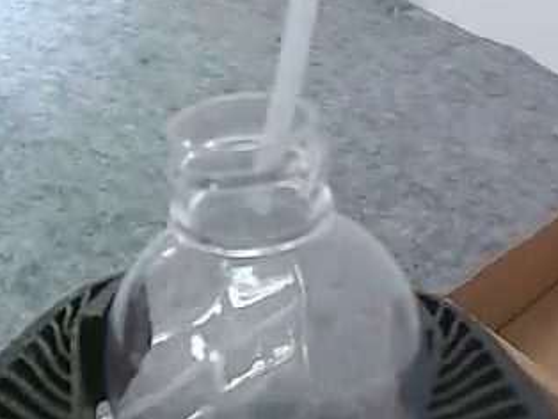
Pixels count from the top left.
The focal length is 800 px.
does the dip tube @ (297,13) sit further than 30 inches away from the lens no
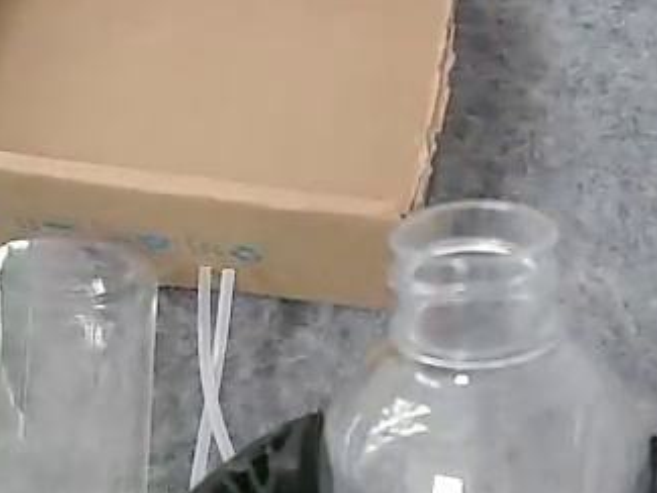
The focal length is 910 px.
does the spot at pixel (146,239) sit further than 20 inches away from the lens no
